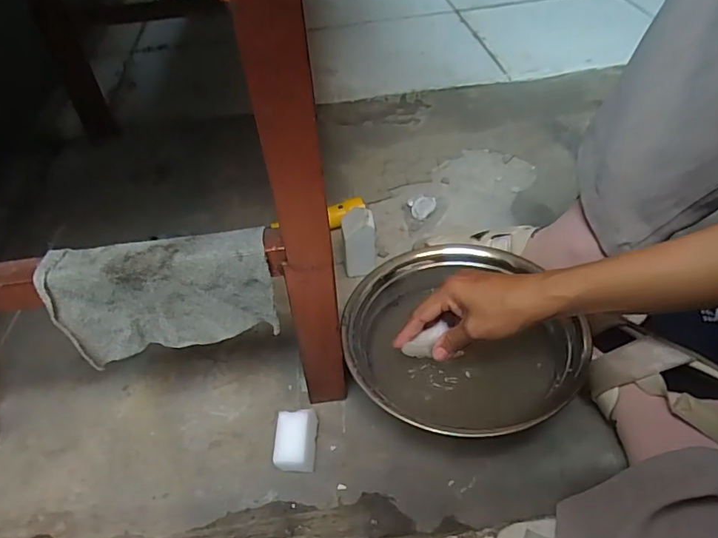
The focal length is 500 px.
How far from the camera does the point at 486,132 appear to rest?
0.88 meters

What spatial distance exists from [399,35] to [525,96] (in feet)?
1.24

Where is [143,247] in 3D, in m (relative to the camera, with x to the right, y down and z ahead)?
(-0.162, -0.015, 0.379)

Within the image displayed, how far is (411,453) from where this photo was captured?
1.548 feet

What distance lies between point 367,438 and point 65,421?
322 mm

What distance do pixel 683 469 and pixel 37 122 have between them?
0.95m

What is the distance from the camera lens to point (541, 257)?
538 millimetres

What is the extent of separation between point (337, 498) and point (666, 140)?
42.0 cm

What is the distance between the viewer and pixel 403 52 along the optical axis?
1.15m

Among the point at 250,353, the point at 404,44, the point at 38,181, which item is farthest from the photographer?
the point at 404,44

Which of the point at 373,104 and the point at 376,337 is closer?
the point at 376,337

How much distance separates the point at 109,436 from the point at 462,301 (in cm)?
38.1

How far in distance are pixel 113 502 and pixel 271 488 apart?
148 millimetres

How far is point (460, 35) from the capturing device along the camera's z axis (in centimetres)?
119.5

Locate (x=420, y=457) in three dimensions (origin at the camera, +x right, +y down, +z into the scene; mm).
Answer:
(59, 181, 467)

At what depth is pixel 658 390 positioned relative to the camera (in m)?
0.43

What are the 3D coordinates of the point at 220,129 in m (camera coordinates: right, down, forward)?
(-0.247, -0.246, 0.916)

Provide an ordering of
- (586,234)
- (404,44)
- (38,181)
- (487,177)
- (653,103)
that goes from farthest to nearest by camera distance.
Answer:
(404,44) > (38,181) > (487,177) > (586,234) > (653,103)

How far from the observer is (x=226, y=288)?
39.2cm

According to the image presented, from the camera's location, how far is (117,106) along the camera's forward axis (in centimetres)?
101.2

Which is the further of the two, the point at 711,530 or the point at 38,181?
the point at 38,181

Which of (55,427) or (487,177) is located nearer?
(55,427)

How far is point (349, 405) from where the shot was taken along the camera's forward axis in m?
0.51
